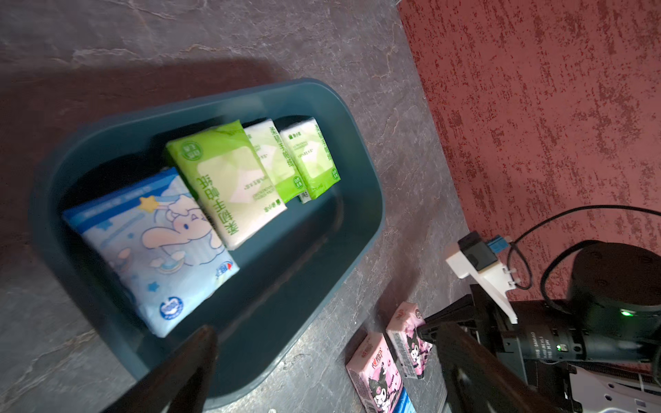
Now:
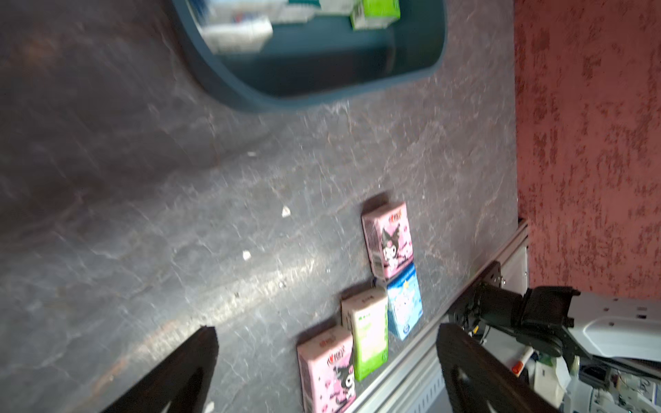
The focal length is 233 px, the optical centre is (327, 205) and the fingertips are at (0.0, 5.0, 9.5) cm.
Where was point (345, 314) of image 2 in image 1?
out of view
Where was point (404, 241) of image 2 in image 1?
[391, 375]
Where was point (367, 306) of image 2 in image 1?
out of view
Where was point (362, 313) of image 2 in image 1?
out of view
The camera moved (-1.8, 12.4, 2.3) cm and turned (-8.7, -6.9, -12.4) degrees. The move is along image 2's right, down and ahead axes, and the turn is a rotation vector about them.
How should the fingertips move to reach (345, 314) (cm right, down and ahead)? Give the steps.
Match in image 1: out of view, so can't triangulate
Depth by eye: about 25.2 cm
Right of the camera: about 1.9 cm
Down from the camera: about 11.1 cm
From the fingertips = (right, down, depth) - fingertips = (1.9, 11.1, 25.2) - (0.0, 5.0, 9.5) = (1.9, 6.1, 15.7) cm
Would closing now pinch that exact spot? no
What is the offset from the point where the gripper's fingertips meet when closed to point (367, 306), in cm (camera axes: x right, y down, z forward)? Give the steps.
Match in image 1: out of view, so can't triangulate
Depth by eye: about 24.6 cm
Right of the camera: about 4.2 cm
Down from the camera: about 10.1 cm
From the fingertips = (right, down, depth) - fingertips = (4.2, 10.1, 24.6) - (0.0, 5.0, 9.5) = (4.2, 5.1, 15.1) cm
Would closing now pinch that exact spot? no
